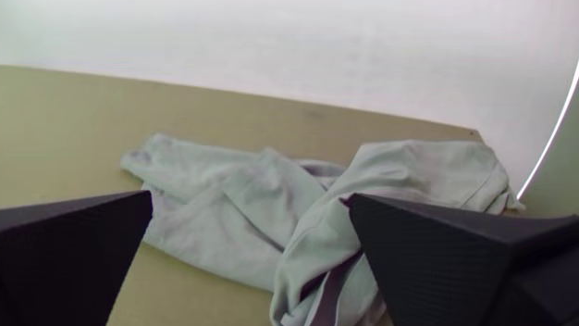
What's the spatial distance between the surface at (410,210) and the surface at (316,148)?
roughly 0.366 meters

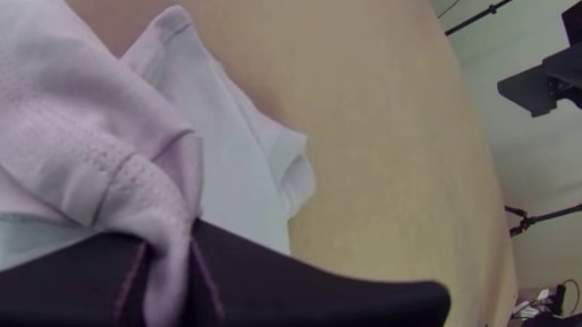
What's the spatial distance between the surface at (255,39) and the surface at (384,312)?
roughly 0.311 meters

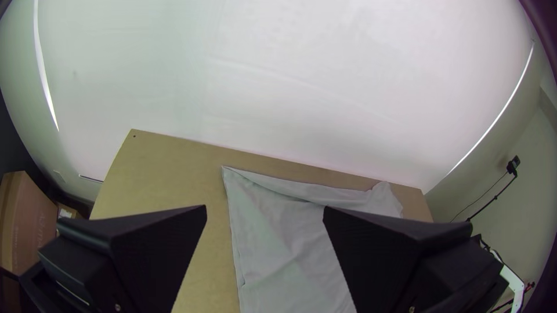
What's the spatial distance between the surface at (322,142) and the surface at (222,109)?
roughly 0.297 meters

